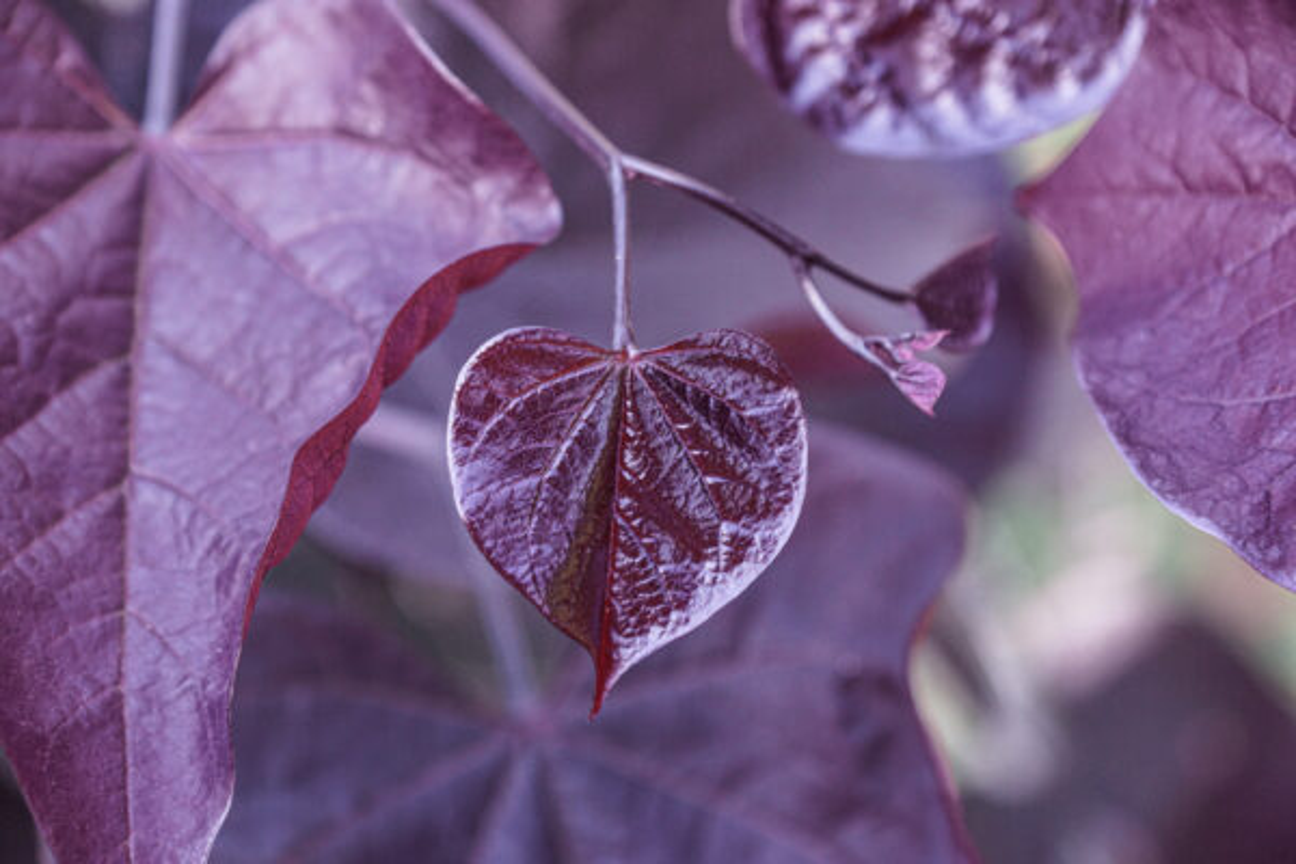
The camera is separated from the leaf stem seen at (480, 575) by 24cm.
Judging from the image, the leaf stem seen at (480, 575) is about 4cm long.
